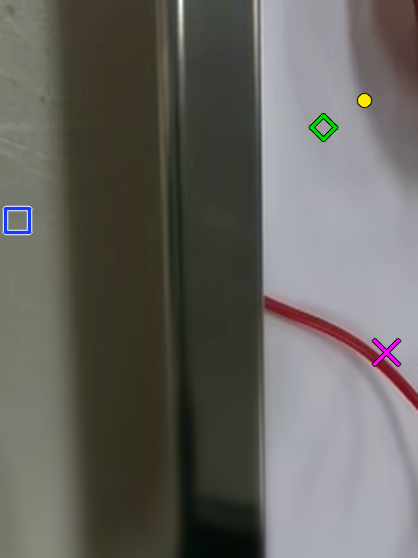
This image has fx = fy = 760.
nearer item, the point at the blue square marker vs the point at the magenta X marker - The point at the blue square marker.
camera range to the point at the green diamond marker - 5 in.
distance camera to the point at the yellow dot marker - 5 in.
